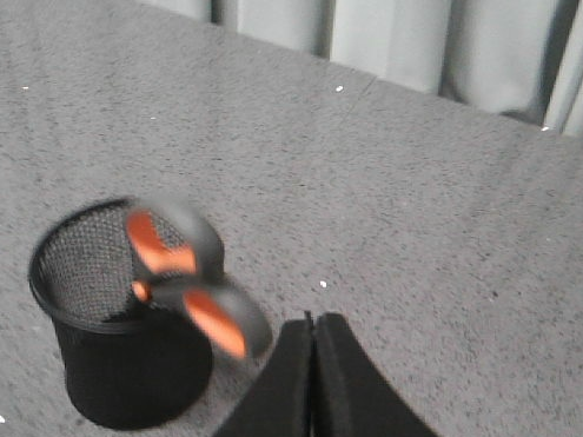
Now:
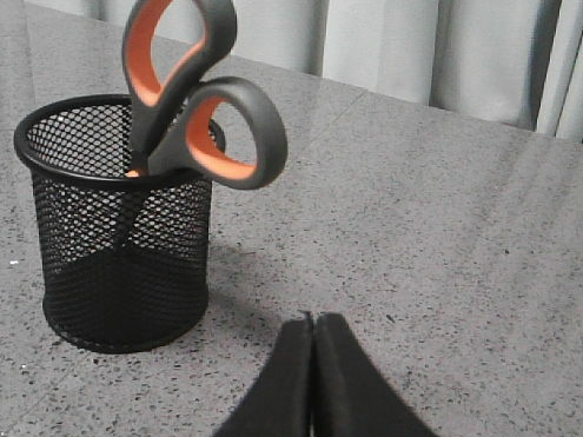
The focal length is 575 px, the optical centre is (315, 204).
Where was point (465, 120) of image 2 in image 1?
[473, 116]
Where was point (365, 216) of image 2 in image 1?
[363, 252]
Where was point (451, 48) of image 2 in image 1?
[463, 36]
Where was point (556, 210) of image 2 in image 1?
[551, 236]
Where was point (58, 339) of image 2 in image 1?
[79, 417]
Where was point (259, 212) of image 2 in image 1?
[262, 253]
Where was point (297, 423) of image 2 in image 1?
on the gripper
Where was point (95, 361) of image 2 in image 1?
out of view
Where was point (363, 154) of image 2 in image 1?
[366, 170]
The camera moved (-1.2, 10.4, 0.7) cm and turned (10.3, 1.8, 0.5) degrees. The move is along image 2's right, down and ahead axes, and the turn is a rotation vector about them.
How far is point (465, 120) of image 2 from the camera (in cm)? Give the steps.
Match in image 1: (473, 116)
Lens distortion: small
Corrected for the turn = (473, 116) rotated by (-10.3, -1.8, -0.5) degrees = (452, 219)
Parallax in y = 219 - 120 = 99 px
Pixels from centre = 219 - 204 = 15 px
Depth = (focal length * move down - pixels from centre * move ahead) / parallax = (575 * 10.4 - 15 * 0.7) / 99 = (5980 - 10.5) / 99 = 5969.5 / 99 = 60.3 cm
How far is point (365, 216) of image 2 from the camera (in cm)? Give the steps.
Match in image 1: (363, 252)
Lens distortion: small
Corrected for the turn = (363, 252) rotated by (-10.3, -1.8, -0.5) degrees = (347, 358)
Parallax in y = 358 - 216 = 142 px
Pixels from centre = 358 - 204 = 154 px
Depth = (focal length * move down - pixels from centre * move ahead) / parallax = (575 * 10.4 - 154 * 0.7) / 142 = (5980 - 107.8) / 142 = 5872.2 / 142 = 41.4 cm
